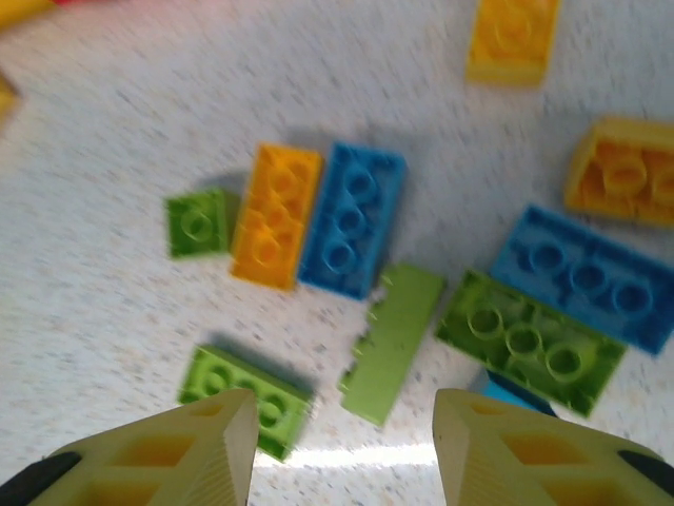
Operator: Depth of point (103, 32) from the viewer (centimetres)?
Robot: That's 24.4 centimetres.
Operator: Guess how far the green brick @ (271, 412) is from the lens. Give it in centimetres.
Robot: The green brick @ (271, 412) sits about 19.7 centimetres away.
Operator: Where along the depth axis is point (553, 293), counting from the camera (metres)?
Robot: I'd say 0.158 metres.
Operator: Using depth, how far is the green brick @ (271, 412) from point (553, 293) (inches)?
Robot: 5.3 inches or so.
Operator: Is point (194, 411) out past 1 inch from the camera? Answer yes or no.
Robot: Yes
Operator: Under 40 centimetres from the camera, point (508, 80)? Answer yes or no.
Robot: Yes
